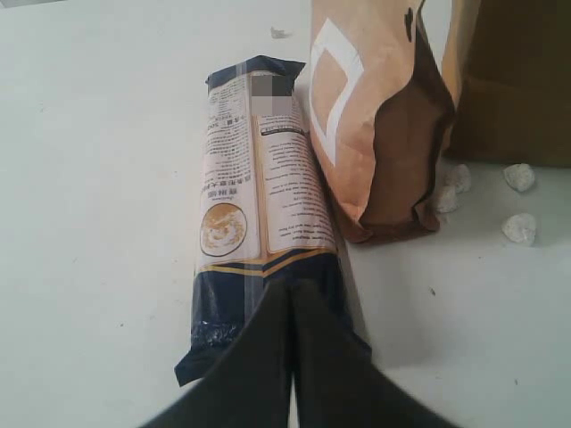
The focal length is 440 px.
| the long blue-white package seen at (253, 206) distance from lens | 28.0 centimeters |
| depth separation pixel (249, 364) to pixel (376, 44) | 14.1 centimeters |
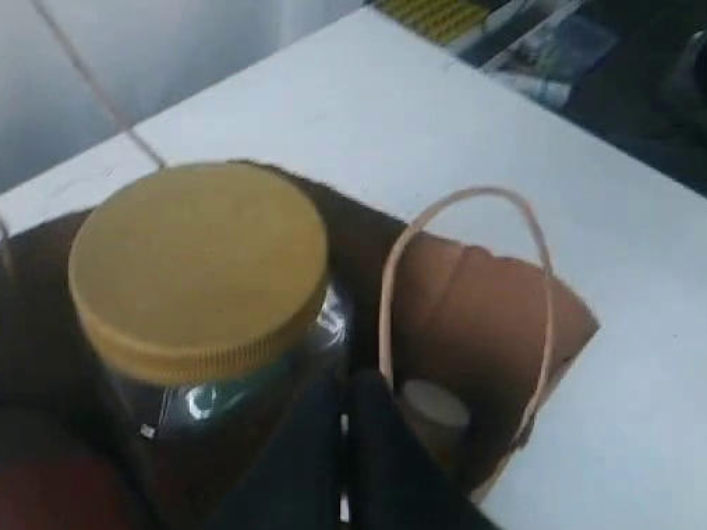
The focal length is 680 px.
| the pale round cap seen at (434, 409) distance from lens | 35.9 centimeters |
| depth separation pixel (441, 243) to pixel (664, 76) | 228.5 centimeters |
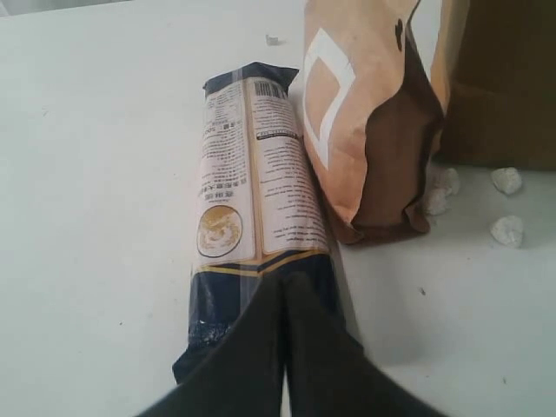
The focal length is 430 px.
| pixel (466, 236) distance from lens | 27.7 centimeters |
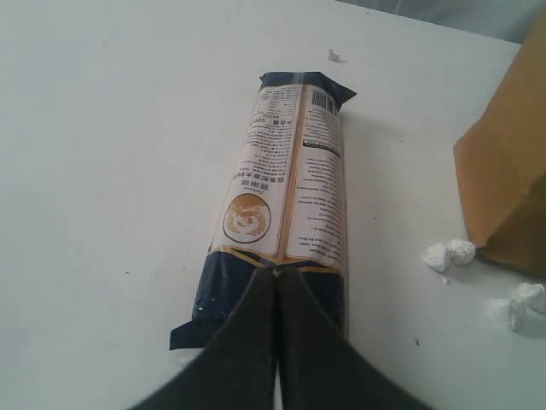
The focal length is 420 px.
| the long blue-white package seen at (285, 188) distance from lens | 29.5 centimeters |
